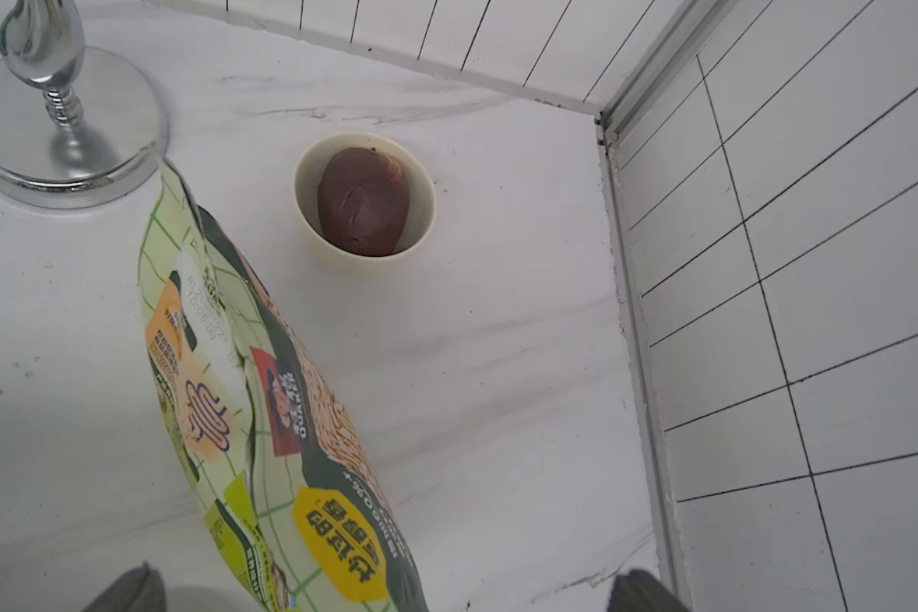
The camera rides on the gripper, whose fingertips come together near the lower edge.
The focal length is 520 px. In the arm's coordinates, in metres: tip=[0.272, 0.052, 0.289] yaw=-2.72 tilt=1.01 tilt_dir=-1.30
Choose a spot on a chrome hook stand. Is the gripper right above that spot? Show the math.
Chrome hook stand: at (69, 154)
Going straight down, the gripper lands at: (335, 608)
Error right in the picture ≈ -0.204 m
Error up in the picture ≈ 0.291 m
Picture right, in the arm's axes = (cos(yaw), sin(yaw)) = (cos(-2.72), sin(-2.72)) = (-0.912, -0.409)
Picture up, in the arm's axes = (-sin(yaw), cos(yaw)) = (0.409, -0.912)
Move = error right · picture right + error up · picture up = -0.204 · (-0.912, -0.409) + 0.291 · (0.409, -0.912) = (0.305, -0.182) m
New position = tip + move = (0.272, 0.052) + (0.305, -0.182) = (0.577, -0.130) m
Distance to move = √(0.305² + (-0.182)²) = 0.355 m
Lined up (within 0.02 m)? 0.355 ≥ 0.02, so no
